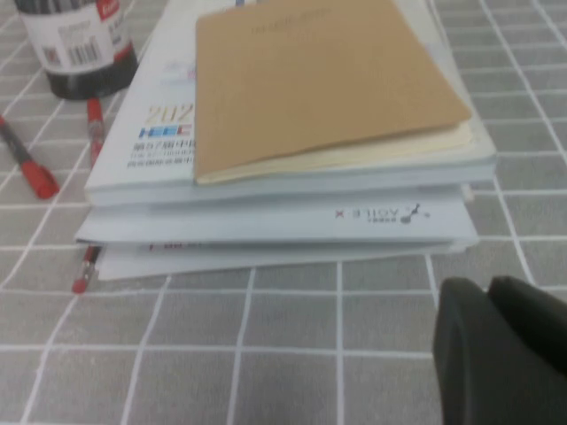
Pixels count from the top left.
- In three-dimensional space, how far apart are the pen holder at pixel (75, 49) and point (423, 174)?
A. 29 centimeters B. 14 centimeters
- A.
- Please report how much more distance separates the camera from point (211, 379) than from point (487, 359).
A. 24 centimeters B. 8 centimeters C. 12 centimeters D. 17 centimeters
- D.
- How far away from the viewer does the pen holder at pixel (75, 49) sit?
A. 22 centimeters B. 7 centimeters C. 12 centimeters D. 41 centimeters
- D.
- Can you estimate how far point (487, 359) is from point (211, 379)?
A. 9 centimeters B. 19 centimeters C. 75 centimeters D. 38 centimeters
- B.
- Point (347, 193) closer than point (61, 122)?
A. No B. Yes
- B.
